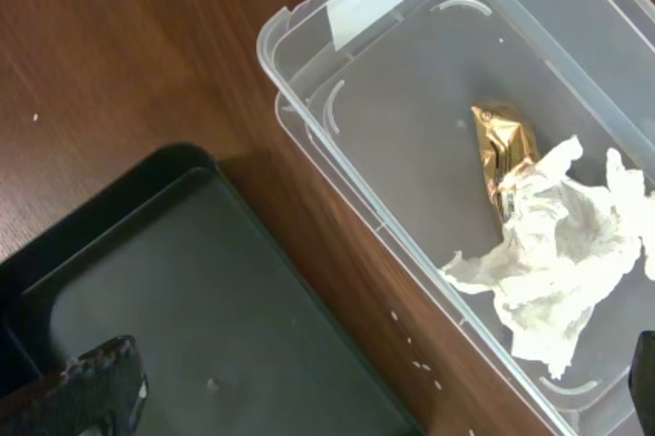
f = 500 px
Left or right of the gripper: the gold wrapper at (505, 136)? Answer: To center on the gold wrapper at (505, 136), the arm must translate right.
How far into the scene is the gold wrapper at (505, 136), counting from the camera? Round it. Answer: The gold wrapper at (505, 136) lies at roughly 0.33 metres from the camera.
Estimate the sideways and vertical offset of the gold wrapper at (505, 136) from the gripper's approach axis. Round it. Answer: In the end effector's frame, pointing the fingers straight at the gold wrapper at (505, 136) calls for a shift of 0.08 metres to the right and 0.05 metres down.
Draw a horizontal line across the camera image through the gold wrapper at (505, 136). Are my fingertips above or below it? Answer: The fingertips appear below the gold wrapper at (505, 136) in the camera image.
